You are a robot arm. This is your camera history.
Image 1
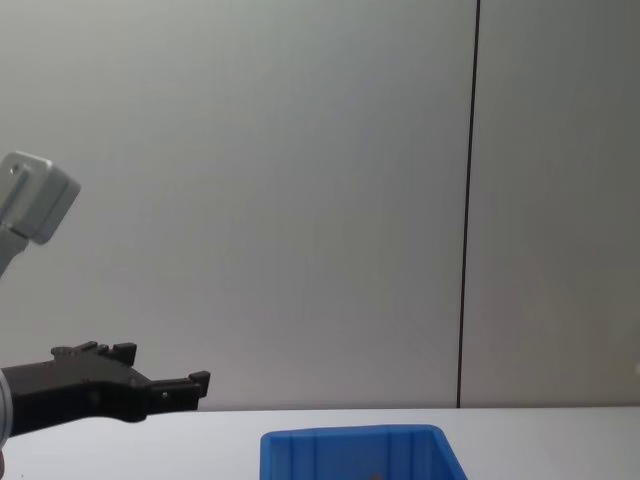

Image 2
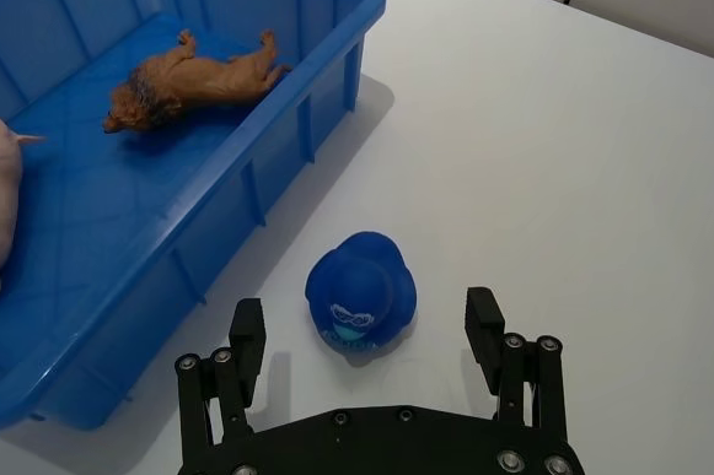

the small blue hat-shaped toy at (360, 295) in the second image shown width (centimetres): 4.6
